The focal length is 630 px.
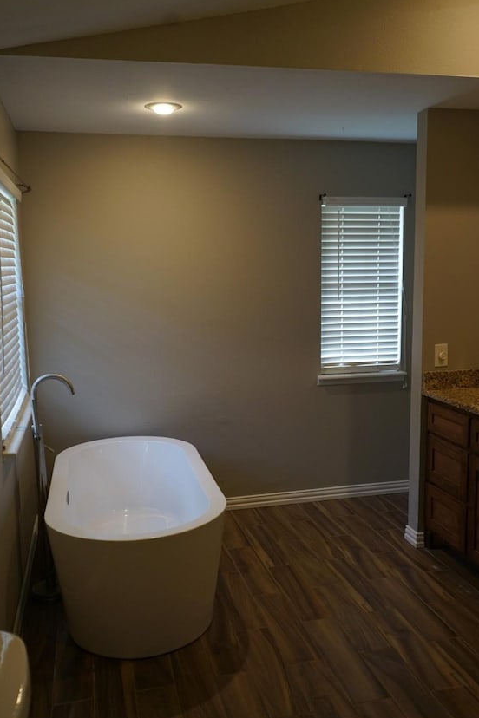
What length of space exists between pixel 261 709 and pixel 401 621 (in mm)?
870

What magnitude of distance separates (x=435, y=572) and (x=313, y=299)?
1.87m

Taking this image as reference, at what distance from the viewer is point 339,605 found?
3009mm

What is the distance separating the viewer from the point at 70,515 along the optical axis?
3.29m

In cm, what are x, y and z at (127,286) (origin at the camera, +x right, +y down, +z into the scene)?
(-70, -45, 397)

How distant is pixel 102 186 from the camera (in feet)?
12.7

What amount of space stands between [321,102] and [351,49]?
19.2 inches

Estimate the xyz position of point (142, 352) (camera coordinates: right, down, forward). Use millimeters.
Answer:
(-617, -42, 4043)

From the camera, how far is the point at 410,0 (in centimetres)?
268

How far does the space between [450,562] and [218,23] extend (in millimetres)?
2886

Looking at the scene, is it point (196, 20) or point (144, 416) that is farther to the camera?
point (144, 416)

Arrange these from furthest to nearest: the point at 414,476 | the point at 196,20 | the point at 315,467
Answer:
1. the point at 315,467
2. the point at 414,476
3. the point at 196,20

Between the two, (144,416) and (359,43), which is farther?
(144,416)

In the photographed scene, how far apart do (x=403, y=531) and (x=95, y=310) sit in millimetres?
2332

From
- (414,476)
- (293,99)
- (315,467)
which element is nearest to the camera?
(293,99)

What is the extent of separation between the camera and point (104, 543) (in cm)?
245

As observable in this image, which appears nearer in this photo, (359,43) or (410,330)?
(359,43)

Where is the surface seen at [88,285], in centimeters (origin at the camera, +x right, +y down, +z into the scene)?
(-94, -45, 392)

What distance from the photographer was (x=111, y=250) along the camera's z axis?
3.92m

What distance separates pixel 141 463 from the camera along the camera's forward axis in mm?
3884

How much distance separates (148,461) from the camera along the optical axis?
153 inches

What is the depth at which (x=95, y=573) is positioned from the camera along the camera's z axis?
2493 mm

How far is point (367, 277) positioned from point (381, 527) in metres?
1.66
